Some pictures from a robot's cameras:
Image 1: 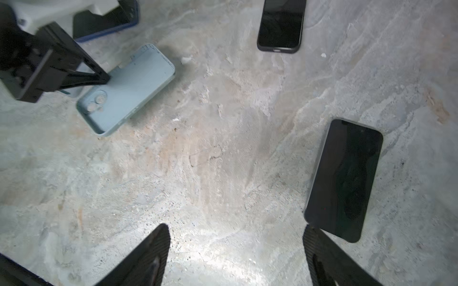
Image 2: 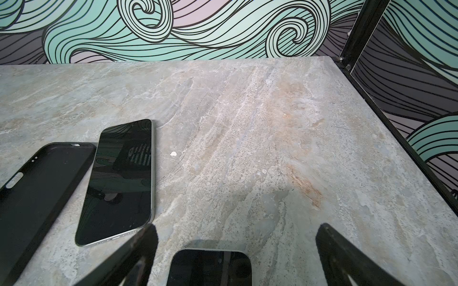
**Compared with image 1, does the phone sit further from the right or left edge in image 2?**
right

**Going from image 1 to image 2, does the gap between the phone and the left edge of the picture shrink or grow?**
shrink

